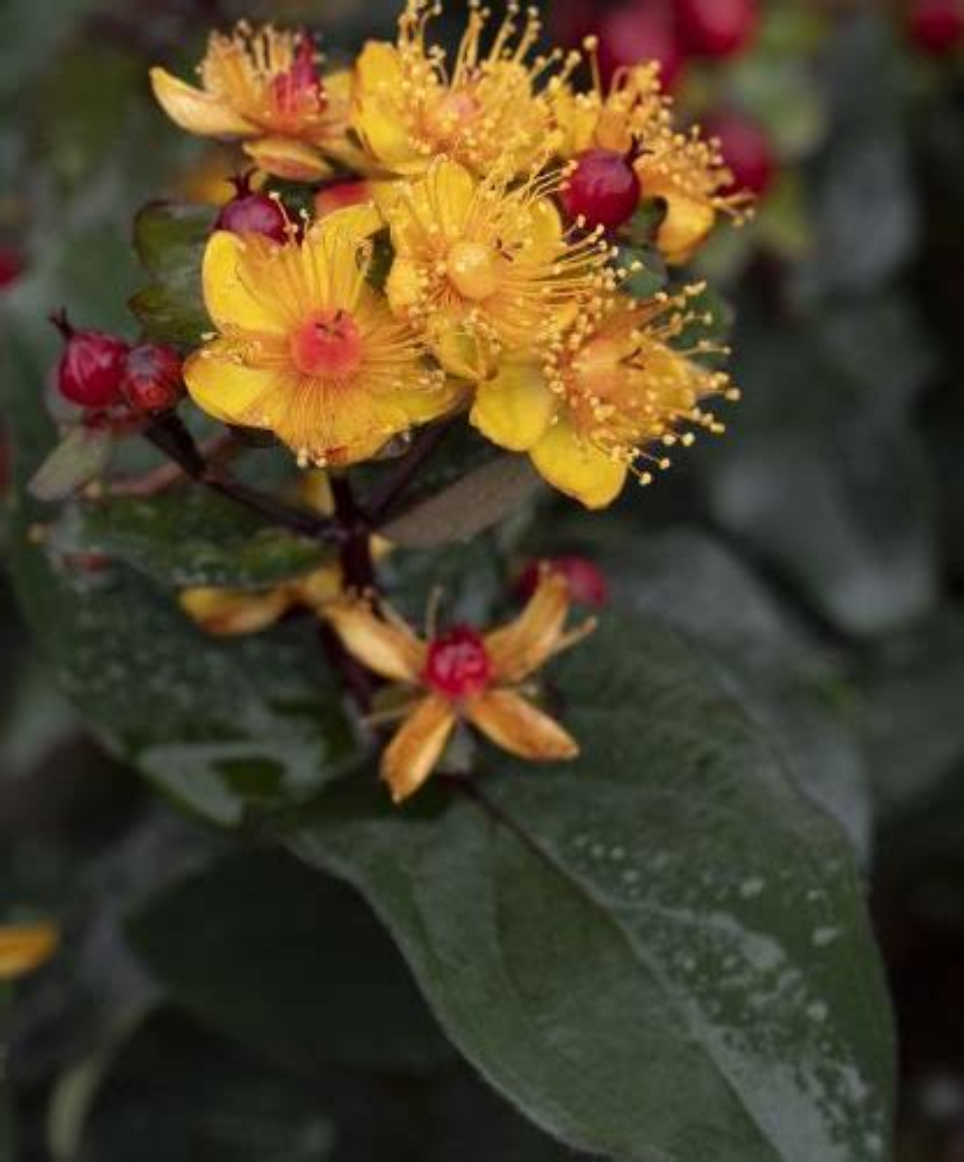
Input: Range to the yellow petal at (416, 747)?
Output: 308 mm
Input: Range to the red berry cluster at (117, 373)?
Output: 290 mm
Input: Range to the branch at (233, 486)?
Output: 303 mm
Input: Range to the yellow flower at (310, 345)?
Output: 286 mm
Input: Range to the red fruit with petals at (89, 366)?
Output: 291 mm
Input: Range to the glossy leaf at (286, 967)?
Output: 384 mm
Input: Work out how far the yellow flower at (310, 345) is from the red fruit with petals at (89, 366).
Output: 22 mm
